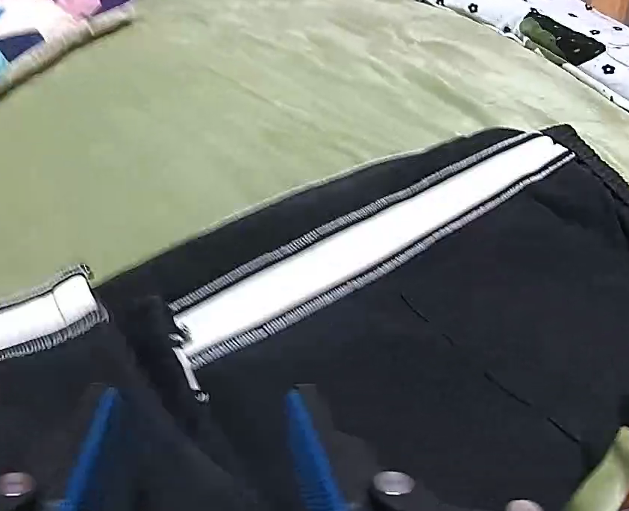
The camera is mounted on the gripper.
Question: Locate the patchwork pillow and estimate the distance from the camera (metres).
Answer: (x=9, y=38), 0.47 m

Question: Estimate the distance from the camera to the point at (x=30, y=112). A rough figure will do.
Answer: 0.45 m

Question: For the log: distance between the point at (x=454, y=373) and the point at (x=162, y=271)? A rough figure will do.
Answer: 0.19 m

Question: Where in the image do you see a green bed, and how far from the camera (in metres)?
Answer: (x=210, y=113), 0.47 m

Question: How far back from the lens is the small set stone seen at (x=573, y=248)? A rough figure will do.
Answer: This image doesn't seem to have a small set stone in it.

